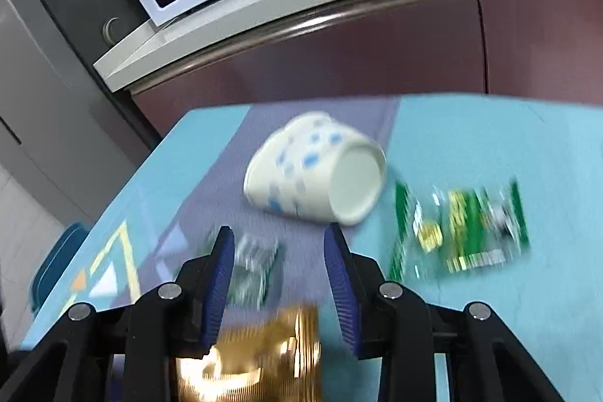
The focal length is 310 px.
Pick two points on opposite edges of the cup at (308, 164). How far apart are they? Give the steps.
Actual size ≈ 9.4 cm
Edge pixels: (256, 152), (384, 183)
Apparent size = √((384 - 256)² + (183 - 152)²) = 132 px
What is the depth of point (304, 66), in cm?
49.3
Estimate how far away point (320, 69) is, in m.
0.490
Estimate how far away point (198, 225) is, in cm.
25.2
